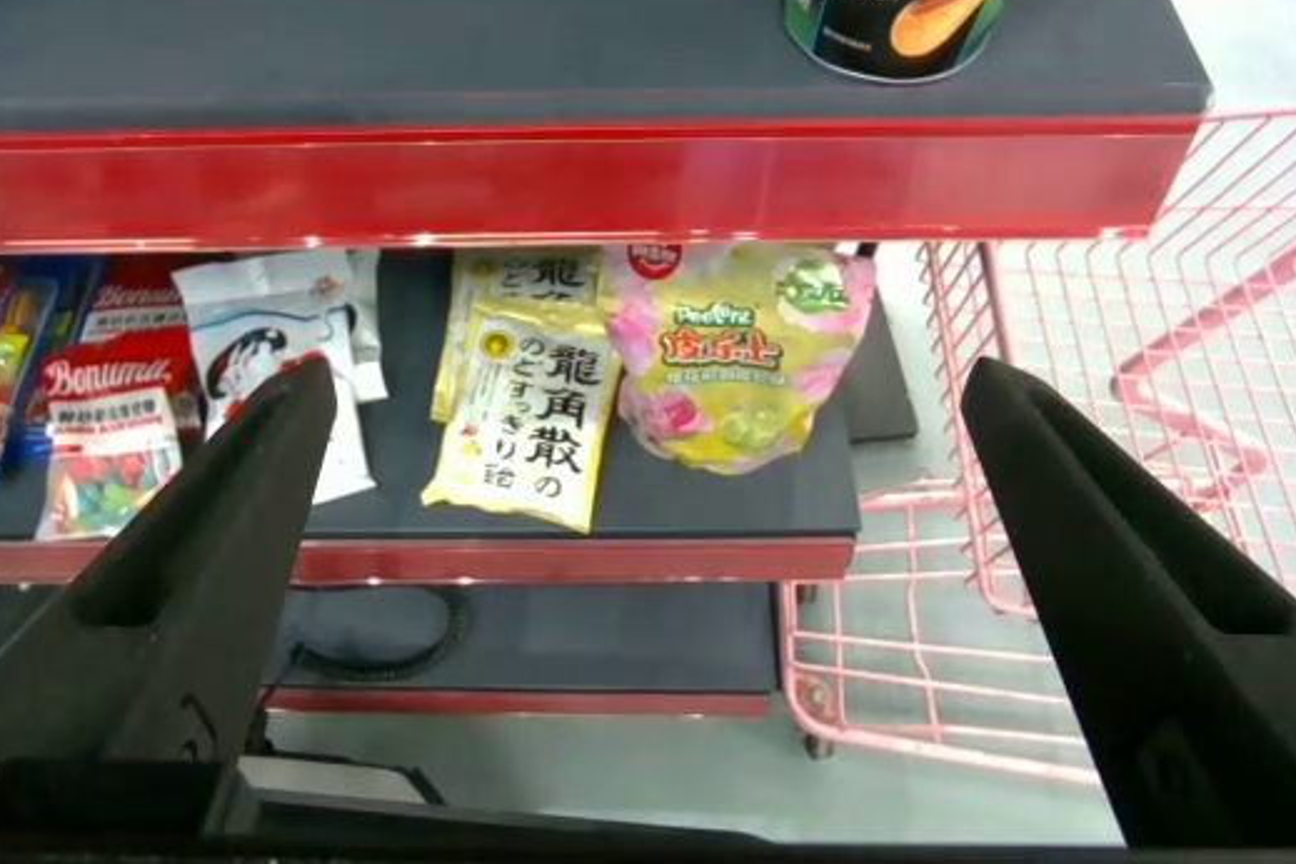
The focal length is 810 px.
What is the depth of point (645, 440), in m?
0.656
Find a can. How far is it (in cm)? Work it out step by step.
Pixel: (892, 23)
Endpoints: (785, 23), (995, 23)
Apparent span = 995 - 785 = 210 px
True span ~ 6.1 cm
Distance from the camera = focal length * true span / apparent span = 810 * 6.1 / 210 = 23.5 cm
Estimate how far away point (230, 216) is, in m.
0.268
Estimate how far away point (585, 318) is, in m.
0.688
